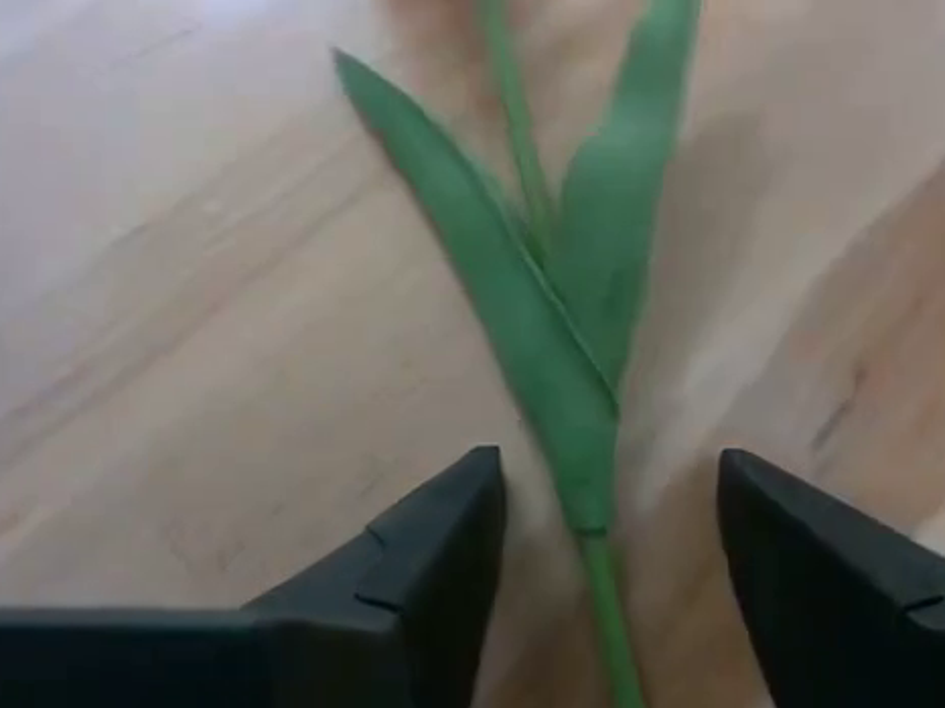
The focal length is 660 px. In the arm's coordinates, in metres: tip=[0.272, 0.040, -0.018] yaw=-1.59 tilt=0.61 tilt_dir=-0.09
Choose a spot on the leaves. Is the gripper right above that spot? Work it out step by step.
Leaves: pixel (552, 303)
Spot straight below the gripper: (618, 483)
Offset right in the image ≈ -0.011 m
Offset up in the image ≈ 0.027 m
Image right, in the arm's axes = (cos(yaw), sin(yaw)) = (cos(-1.59), sin(-1.59)) = (-0.019, -1.000)
Image up, in the arm's axes = (-sin(yaw), cos(yaw)) = (1.000, -0.019)
Move = offset right × image right + offset up × image up = -0.011 × (-0.019, -1.000) + 0.027 × (1.000, -0.019) = (0.027, 0.010) m
Goal = tip + move = (0.272, 0.040) + (0.027, 0.010) = (0.299, 0.050) m
Length of the move = √(0.027² + 0.010²) = 0.029 m
Lined up (within 0.02 m)? 0.029 ≥ 0.02, so no
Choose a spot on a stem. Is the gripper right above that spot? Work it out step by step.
Stem: pixel (611, 595)
Spot straight below the gripper: (618, 483)
Offset right in the image ≈ -0.003 m
Offset up in the image ≈ -0.017 m
Image right, in the arm's axes = (cos(yaw), sin(yaw)) = (cos(-1.59), sin(-1.59)) = (-0.019, -1.000)
Image up, in the arm's axes = (-sin(yaw), cos(yaw)) = (1.000, -0.019)
Move = offset right × image right + offset up × image up = -0.003 × (-0.019, -1.000) + (-0.017) × (1.000, -0.019) = (-0.017, 0.003) m
Goal = tip + move = (0.272, 0.040) + (-0.017, 0.003) = (0.255, 0.043) m
Length of the move = √((-0.017)² + 0.003²) = 0.017 m
Lined up (within 0.02 m)? 0.017 < 0.02, so yes
